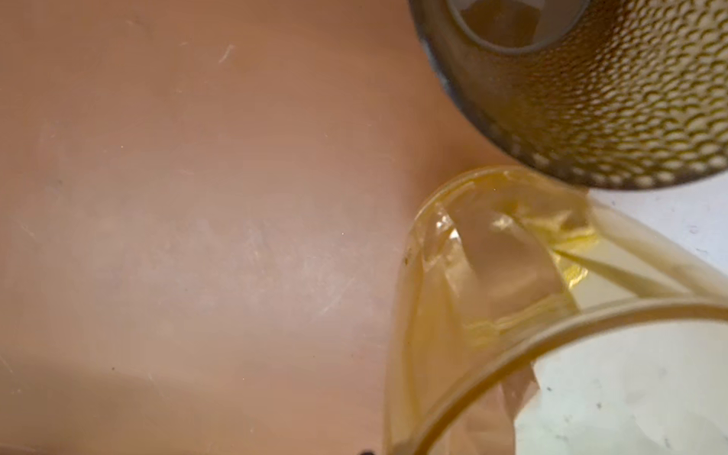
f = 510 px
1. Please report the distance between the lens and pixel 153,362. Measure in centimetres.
Around 22.3 cm.
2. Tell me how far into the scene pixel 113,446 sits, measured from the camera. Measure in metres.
Around 0.242 m.
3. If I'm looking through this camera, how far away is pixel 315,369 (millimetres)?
Around 219 mm.
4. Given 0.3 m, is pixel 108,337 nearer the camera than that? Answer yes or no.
Yes.
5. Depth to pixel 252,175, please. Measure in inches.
Around 7.5 in.
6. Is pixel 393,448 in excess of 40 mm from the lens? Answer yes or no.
Yes.
